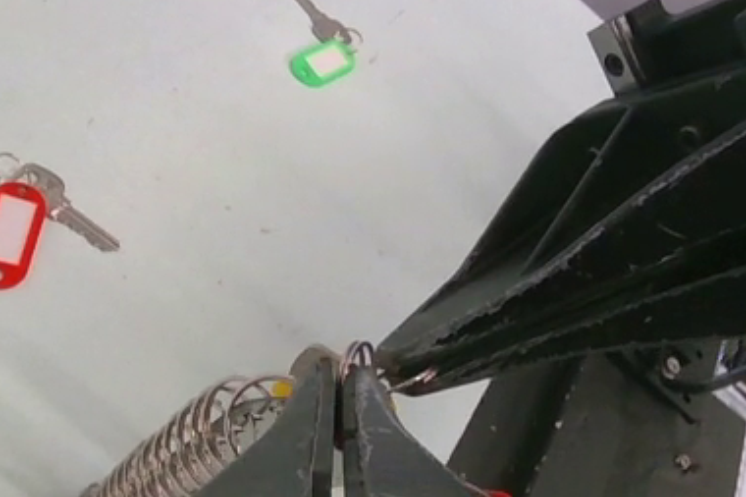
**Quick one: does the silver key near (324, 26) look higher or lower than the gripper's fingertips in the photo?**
higher

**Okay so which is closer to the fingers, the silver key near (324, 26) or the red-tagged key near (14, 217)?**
red-tagged key

